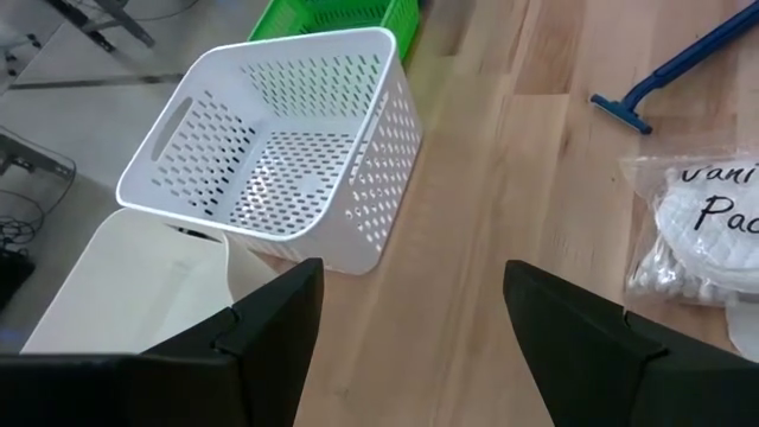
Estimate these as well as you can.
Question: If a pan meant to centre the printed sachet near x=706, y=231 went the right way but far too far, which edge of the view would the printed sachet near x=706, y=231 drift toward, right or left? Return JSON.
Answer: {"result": "left"}

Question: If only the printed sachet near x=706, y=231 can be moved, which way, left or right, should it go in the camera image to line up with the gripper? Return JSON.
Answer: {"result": "left"}

